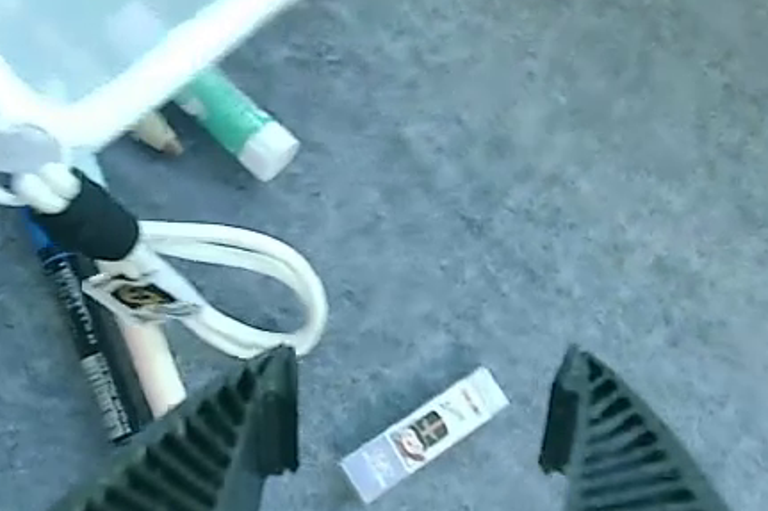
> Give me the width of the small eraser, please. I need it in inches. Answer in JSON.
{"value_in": 0.6}
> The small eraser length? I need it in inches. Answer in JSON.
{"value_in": 2.3}
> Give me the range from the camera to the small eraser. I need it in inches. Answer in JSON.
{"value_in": 10.6}
